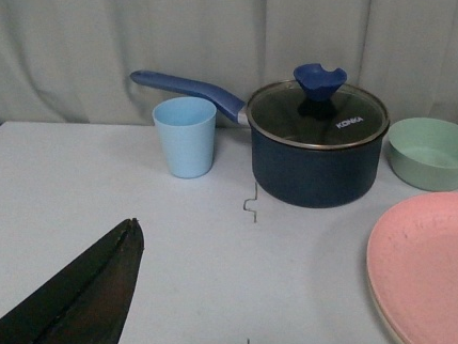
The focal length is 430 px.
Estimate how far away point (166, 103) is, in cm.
53.9
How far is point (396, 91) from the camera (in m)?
0.59
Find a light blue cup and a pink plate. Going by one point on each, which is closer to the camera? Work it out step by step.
Light blue cup: pixel (194, 161), depth ≈ 52.9 cm
Pink plate: pixel (431, 282), depth ≈ 39.7 cm
Depths: 39.7 < 52.9
Closer: pink plate
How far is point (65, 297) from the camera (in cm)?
7.3
